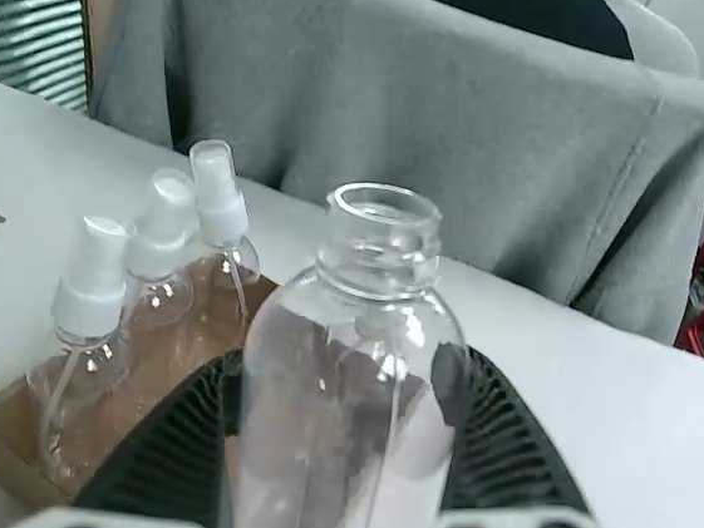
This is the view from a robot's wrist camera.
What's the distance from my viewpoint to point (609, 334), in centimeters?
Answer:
The camera is 48.9 centimeters from point (609, 334).
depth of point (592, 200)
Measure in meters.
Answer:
Point (592, 200) sits about 0.421 meters away.
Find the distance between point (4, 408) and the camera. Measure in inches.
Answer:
I'd estimate 9.4 inches.
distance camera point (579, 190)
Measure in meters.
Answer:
0.418 meters.
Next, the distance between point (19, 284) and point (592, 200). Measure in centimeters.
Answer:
They're about 39.9 centimeters apart.
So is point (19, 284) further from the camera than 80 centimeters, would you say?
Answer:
no
